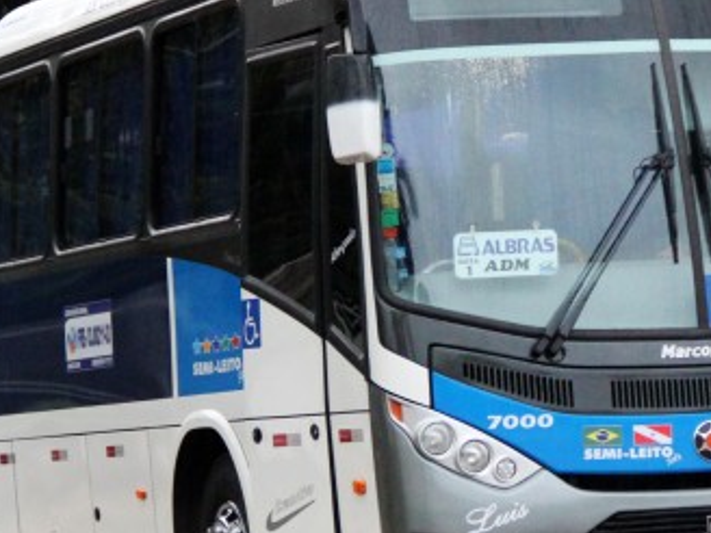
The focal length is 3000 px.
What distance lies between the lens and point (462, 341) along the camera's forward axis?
12.0 meters

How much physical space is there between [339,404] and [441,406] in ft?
2.16

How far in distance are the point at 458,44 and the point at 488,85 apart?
217 millimetres

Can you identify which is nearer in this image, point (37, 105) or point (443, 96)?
point (443, 96)

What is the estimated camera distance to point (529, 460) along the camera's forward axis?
11.9 metres

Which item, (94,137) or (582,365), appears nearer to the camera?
(582,365)

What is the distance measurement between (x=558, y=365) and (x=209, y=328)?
2.43 metres

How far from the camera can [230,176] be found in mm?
13690

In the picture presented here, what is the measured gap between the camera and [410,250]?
12.1 m

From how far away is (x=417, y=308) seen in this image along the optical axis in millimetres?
12030

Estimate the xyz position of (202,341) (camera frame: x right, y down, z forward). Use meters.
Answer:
(-0.71, 0.35, 13.94)

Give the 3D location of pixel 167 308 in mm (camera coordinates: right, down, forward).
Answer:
(-895, 202, 14315)

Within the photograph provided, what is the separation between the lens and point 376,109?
11962mm

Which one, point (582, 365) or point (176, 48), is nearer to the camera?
point (582, 365)

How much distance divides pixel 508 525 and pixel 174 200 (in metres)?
3.18

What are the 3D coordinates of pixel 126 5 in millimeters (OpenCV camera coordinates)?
(-1146, -1309, 15038)

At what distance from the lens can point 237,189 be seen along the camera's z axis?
44.5 feet

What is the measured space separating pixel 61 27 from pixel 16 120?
0.83 m

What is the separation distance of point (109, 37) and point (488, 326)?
3.95 metres

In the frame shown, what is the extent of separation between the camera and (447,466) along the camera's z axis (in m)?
11.9

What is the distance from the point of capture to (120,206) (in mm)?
14935
